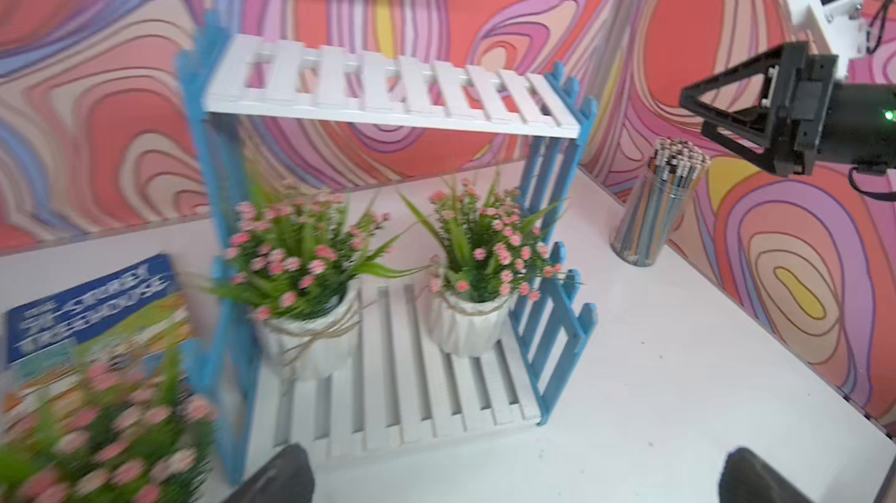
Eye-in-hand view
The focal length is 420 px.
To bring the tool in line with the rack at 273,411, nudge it left.
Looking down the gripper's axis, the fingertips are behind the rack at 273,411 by 21.5 centimetres.
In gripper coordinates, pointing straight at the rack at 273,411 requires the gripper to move down.
